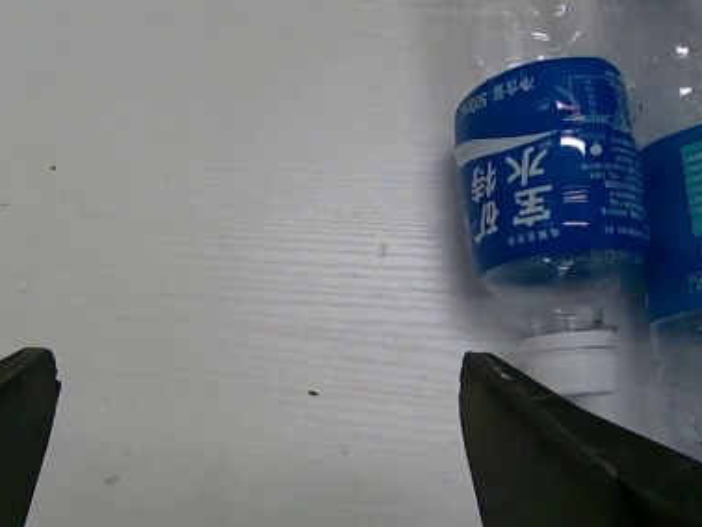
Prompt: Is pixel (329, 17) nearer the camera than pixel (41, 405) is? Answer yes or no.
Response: No.

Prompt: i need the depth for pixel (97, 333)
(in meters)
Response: 0.294

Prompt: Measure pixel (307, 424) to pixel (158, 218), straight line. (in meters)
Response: 0.108

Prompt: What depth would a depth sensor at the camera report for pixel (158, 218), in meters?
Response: 0.308

